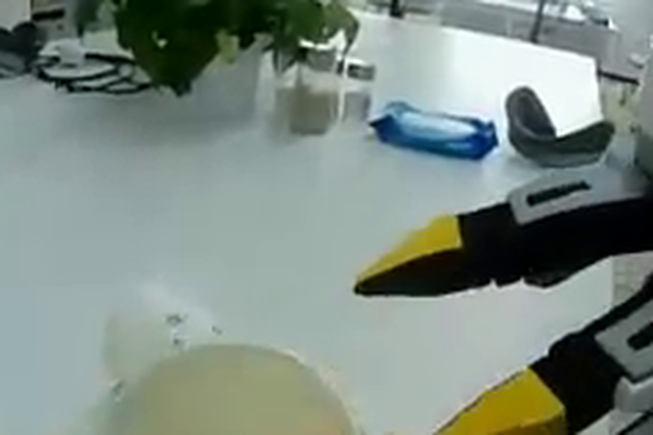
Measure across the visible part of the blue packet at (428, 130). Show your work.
True size ≈ 17.8 cm
Endpoints: (376, 119), (498, 145)
Size in pixels = √((498 - 376)² + (145 - 119)²) = 125 px
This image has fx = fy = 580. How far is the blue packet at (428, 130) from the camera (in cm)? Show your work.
Depth = focal length · true size / size in pixels = 580 · 17.8 / 125 = 82.6 cm
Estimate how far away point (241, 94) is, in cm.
85.1
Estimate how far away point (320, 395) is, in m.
0.120
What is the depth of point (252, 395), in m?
0.125
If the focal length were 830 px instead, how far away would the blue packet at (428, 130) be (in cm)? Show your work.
Depth = focal length · true size / size in pixels = 830 · 17.8 / 125 = 118.2 cm
